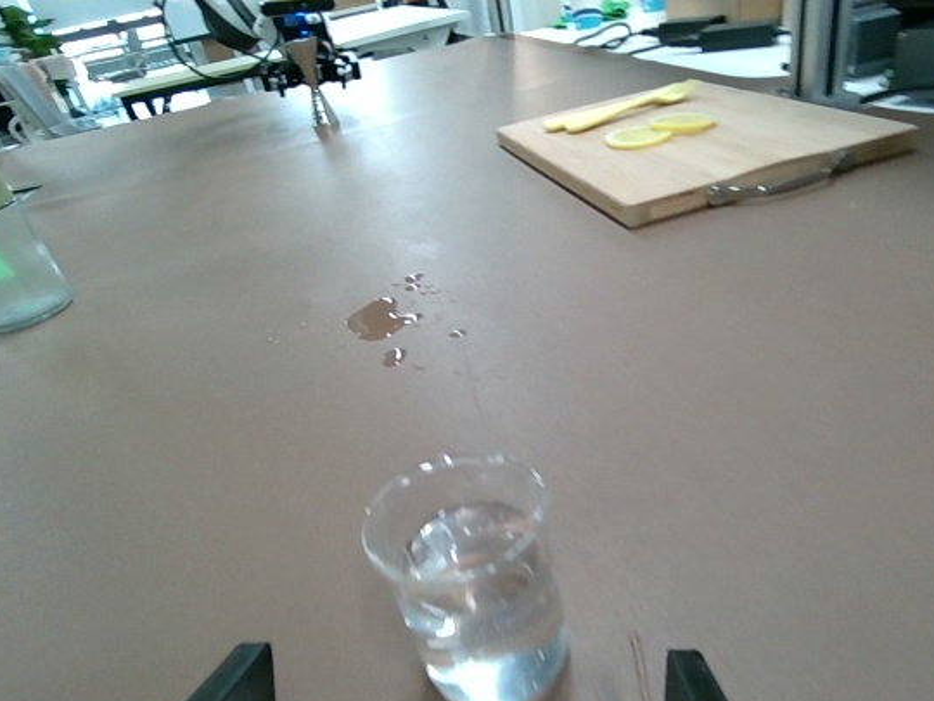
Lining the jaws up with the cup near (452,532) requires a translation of 1.0 centimetres left and 1.8 centimetres up.
